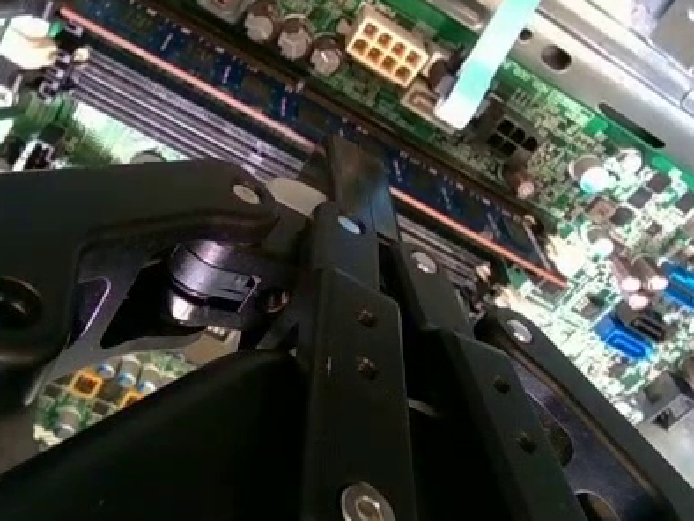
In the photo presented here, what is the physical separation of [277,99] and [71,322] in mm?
99

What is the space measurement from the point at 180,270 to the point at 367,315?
0.031 meters

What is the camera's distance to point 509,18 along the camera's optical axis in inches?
6.33

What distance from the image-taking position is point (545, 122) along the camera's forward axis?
192 millimetres

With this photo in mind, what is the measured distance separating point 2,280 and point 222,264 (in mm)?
39

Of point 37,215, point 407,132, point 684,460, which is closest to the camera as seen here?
point 37,215

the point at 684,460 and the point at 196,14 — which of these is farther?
the point at 684,460

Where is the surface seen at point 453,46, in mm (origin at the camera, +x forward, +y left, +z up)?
(178, -27, 55)

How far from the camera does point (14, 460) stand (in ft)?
0.216

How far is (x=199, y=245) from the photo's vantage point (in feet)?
0.342

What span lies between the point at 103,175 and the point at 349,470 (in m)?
0.056

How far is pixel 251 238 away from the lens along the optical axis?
0.359ft

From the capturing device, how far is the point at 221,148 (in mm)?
187

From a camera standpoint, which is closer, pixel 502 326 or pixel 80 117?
pixel 502 326

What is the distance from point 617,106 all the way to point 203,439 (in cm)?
17.0

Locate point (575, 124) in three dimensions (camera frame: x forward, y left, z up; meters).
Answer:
(0.193, -0.063, 0.038)

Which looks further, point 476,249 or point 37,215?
point 476,249

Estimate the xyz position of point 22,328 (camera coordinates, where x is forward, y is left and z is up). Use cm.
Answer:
(6.9, 3.3, -0.7)

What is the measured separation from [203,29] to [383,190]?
0.208 ft

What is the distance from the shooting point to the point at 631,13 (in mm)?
192

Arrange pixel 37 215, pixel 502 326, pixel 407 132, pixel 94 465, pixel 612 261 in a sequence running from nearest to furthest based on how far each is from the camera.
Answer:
pixel 94 465, pixel 37 215, pixel 502 326, pixel 407 132, pixel 612 261

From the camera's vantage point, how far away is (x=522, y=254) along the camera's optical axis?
0.182 meters

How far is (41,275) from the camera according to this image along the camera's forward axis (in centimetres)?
7.5
